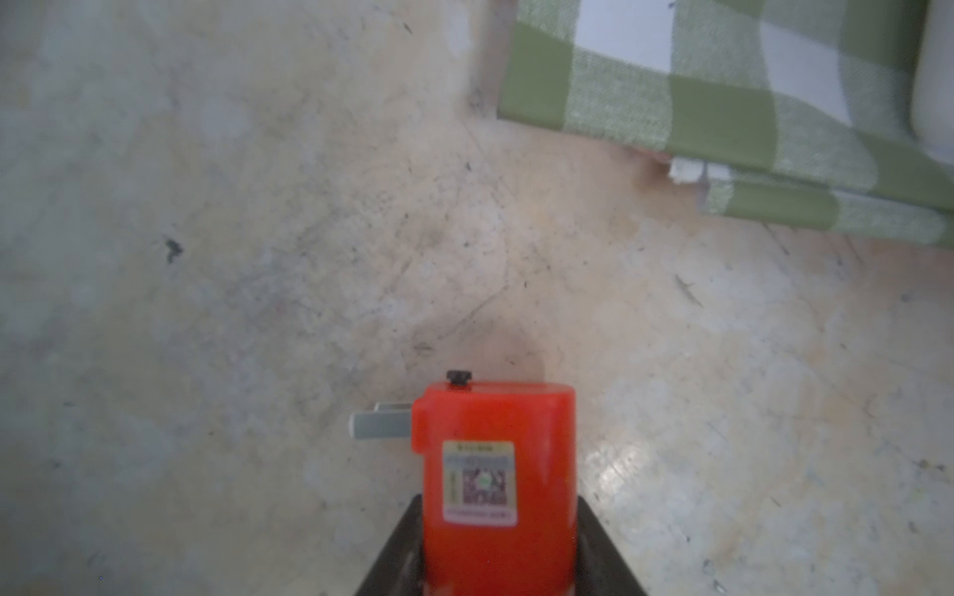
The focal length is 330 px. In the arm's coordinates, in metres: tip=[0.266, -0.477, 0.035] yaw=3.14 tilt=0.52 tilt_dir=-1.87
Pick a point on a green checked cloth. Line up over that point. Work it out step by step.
Green checked cloth: pixel (766, 90)
Spot straight below the gripper: (489, 504)
Error right in the picture ≈ 0.082 m
Error up in the picture ≈ 0.113 m
Picture right, in the arm's axes = (cos(yaw), sin(yaw)) = (cos(3.14), sin(3.14)) = (-1.000, 0.002)
Picture up, in the arm's axes = (-sin(yaw), cos(yaw)) = (-0.002, -1.000)
Move = error right · picture right + error up · picture up = 0.082 · (-1.000, 0.002) + 0.113 · (-0.002, -1.000) = (-0.082, -0.113) m
Goal = tip + move = (0.266, -0.477) + (-0.082, -0.113) = (0.184, -0.590) m
Length of the move = √((-0.082)² + (-0.113)²) = 0.140 m
Lined up before the move (within 0.02 m)? 0.140 ≥ 0.02, so no
